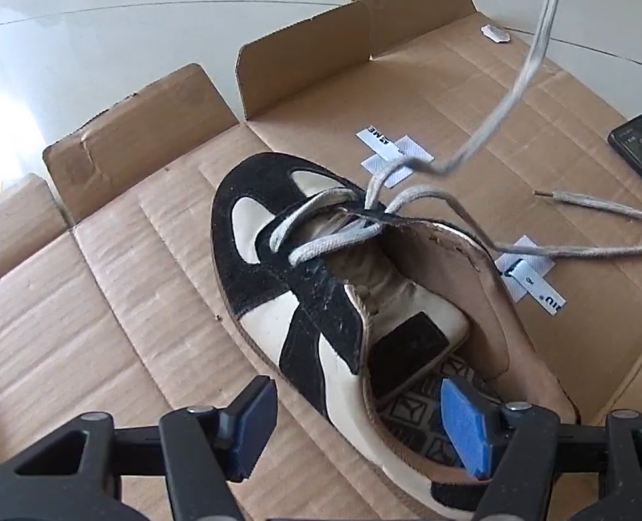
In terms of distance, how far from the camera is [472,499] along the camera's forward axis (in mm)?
158

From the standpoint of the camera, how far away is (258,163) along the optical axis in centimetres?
28.2

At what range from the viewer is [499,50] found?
16.11 inches

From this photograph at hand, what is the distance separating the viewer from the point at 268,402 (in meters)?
0.141

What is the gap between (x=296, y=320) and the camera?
0.688 feet

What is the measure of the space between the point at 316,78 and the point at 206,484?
13.88 inches

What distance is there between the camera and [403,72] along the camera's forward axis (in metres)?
0.389

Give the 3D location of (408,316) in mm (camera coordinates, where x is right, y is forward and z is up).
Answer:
(41, 225, -26)

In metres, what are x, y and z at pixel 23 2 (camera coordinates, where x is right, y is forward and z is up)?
(-0.425, 0.519, 0.361)

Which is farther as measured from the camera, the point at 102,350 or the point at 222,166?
the point at 222,166

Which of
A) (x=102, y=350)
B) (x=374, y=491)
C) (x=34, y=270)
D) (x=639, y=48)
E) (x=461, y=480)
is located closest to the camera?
(x=461, y=480)

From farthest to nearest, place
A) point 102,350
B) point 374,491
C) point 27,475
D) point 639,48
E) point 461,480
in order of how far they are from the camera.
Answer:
point 639,48 → point 102,350 → point 374,491 → point 461,480 → point 27,475

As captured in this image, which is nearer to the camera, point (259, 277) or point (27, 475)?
point (27, 475)

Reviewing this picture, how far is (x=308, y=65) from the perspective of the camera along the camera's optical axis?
0.360 metres

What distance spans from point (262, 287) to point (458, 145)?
0.200 metres

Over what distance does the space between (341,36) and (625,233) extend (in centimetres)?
26.6

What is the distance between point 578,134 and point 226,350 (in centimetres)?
32.1

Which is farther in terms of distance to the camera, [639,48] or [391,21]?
[639,48]

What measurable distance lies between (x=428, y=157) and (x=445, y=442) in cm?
20.5

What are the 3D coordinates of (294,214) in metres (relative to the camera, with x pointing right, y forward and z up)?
(-0.013, 0.236, 0.022)

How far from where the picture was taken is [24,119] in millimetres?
388

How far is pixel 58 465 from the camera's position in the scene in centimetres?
8.1

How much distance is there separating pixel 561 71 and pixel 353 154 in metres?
0.237
